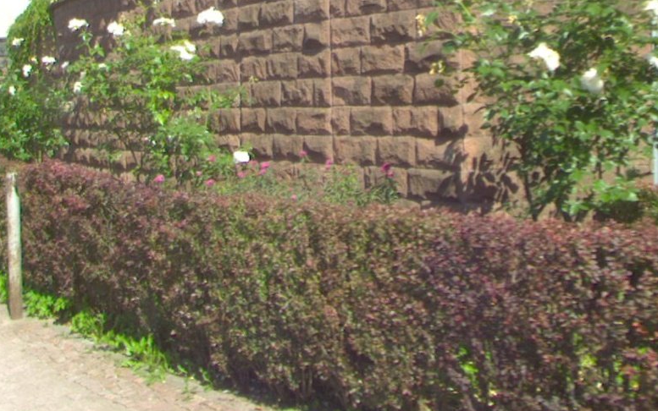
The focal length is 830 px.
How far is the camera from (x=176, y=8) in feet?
21.9

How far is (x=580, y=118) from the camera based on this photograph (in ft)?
10.2

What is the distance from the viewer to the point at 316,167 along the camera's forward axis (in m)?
4.59

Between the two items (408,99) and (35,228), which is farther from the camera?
(35,228)

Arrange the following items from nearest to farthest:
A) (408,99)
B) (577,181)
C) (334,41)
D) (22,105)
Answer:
(577,181)
(408,99)
(334,41)
(22,105)

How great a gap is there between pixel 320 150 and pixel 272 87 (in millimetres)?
680

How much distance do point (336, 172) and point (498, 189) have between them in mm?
909

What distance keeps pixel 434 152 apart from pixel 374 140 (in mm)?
464

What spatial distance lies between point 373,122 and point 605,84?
7.08 feet

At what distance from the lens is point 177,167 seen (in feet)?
19.8

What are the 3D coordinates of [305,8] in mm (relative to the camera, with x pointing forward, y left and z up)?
(5477, 161, 1270)

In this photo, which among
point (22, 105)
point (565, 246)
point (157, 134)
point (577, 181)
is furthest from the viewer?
point (22, 105)

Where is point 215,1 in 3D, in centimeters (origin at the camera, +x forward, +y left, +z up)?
(628, 88, 152)

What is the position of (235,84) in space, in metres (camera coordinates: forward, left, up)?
(6.18, 0.71, 0.88)

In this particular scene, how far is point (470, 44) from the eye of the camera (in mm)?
3896

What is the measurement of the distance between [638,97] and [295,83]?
270 centimetres

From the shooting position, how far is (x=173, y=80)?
554 cm

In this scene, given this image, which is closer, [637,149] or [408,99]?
[637,149]

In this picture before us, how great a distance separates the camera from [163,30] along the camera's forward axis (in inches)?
275

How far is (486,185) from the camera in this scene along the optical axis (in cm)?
469

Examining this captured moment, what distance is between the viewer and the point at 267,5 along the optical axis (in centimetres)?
575

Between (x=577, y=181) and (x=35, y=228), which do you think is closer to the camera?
(x=577, y=181)

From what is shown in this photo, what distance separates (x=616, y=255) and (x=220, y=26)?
2.92 metres
